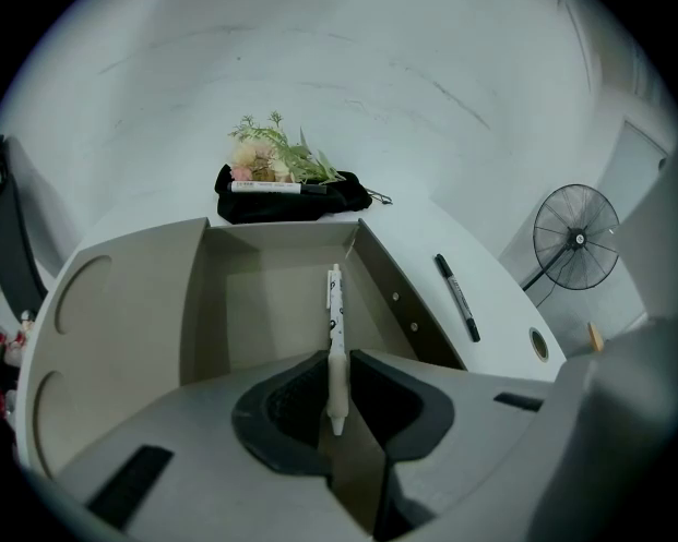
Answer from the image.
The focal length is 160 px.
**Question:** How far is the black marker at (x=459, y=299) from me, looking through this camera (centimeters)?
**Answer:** 19.6 cm

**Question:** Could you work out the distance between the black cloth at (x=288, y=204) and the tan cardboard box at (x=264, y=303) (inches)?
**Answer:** 5.5 in

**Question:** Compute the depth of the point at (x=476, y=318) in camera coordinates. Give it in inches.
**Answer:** 7.3 in

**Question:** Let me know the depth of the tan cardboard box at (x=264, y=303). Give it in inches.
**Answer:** 5.5 in

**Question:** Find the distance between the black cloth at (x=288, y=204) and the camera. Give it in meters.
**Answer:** 0.211 m

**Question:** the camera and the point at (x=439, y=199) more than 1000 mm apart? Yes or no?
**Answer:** no

